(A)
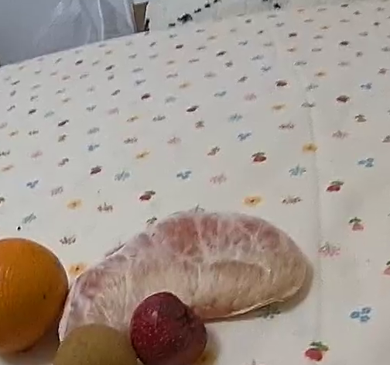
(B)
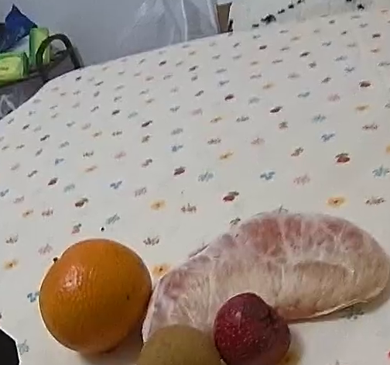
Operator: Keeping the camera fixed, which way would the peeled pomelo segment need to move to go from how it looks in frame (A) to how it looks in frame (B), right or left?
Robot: right
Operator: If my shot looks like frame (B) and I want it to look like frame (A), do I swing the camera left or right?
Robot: right
